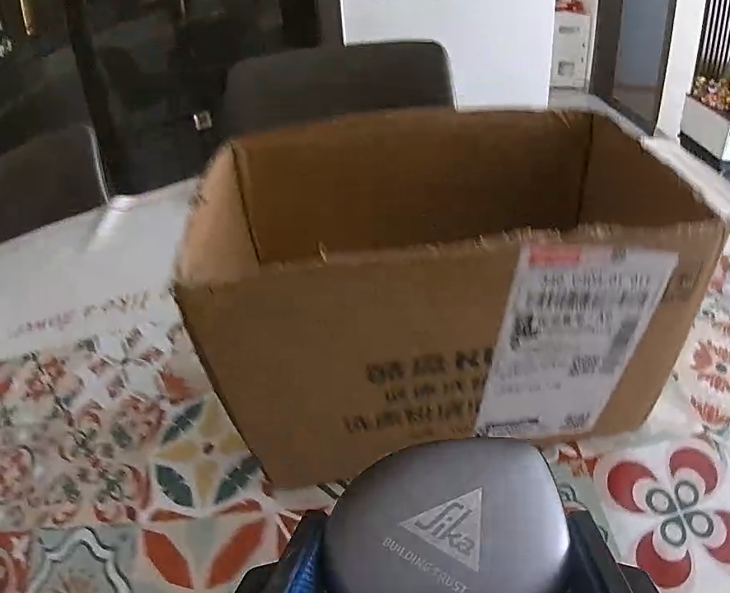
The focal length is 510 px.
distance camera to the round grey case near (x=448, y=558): 3 in
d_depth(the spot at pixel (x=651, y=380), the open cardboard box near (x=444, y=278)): 2 in
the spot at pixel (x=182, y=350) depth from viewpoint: 15 in
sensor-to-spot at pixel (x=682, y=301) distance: 8 in
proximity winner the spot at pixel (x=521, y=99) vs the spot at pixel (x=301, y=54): the spot at pixel (x=301, y=54)
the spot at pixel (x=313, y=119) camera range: 31 in
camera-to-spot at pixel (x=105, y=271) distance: 20 in
